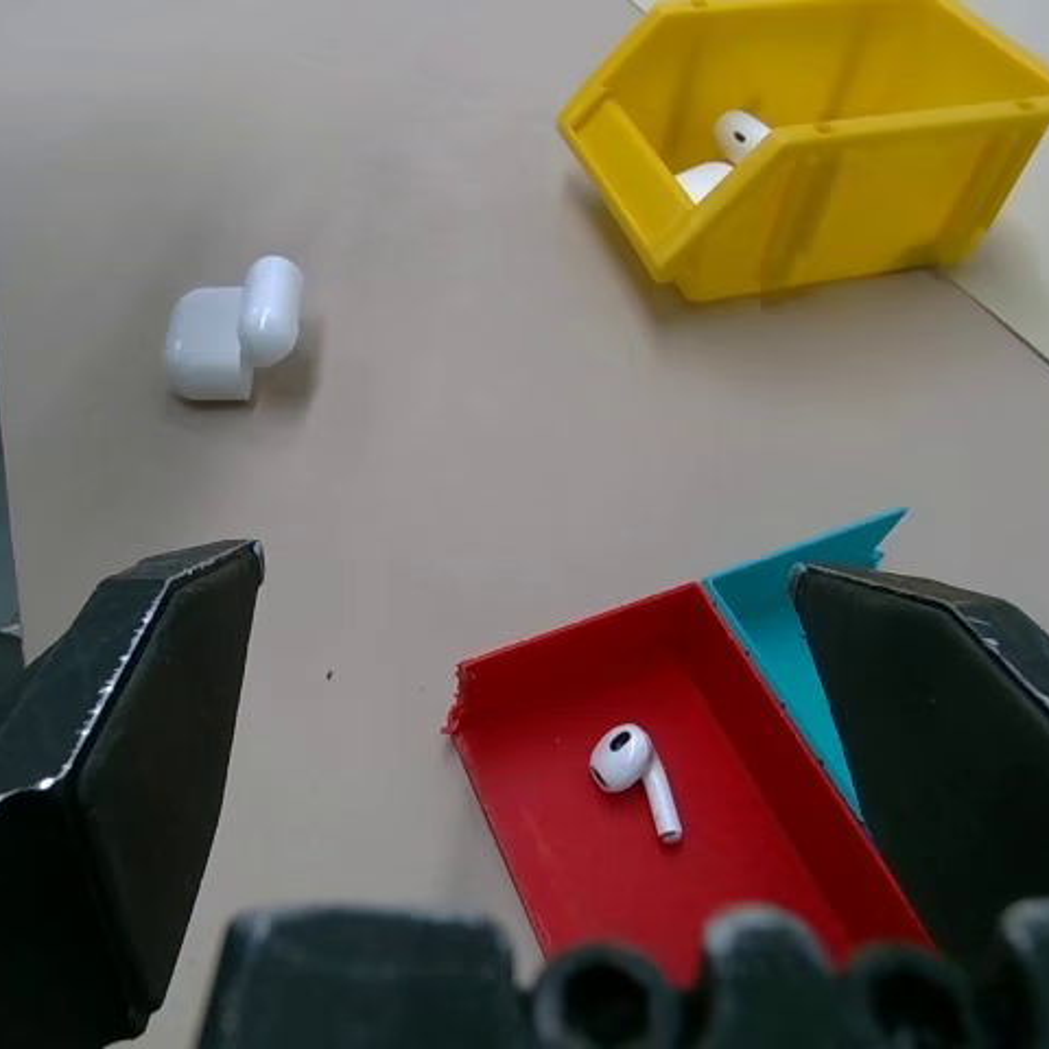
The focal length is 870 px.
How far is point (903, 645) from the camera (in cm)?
8.0
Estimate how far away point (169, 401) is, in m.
0.31
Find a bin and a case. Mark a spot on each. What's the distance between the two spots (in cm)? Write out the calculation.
Bin: pixel (831, 134), depth ≈ 29.5 cm
Case: pixel (230, 331), depth ≈ 29.6 cm
Difference in the image plane ≈ 21.8 cm
Depth difference = 29.6 − 29.5 = 0.1 cm
Distance = √(difference in the image plane² + depth difference²) = √(21.8² + 0.1²) = 21.8 cm
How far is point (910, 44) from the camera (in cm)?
36.4
